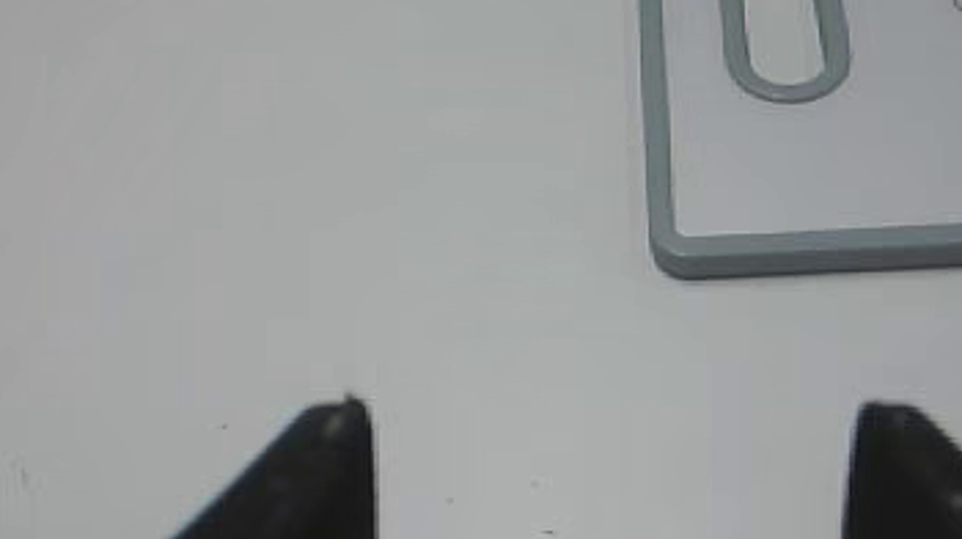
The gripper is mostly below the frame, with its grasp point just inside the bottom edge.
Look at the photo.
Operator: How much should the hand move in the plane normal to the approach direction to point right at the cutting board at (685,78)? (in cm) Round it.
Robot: 3 centimeters right and 6 centimeters down
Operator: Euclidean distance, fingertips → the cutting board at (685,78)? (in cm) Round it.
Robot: 32 centimeters
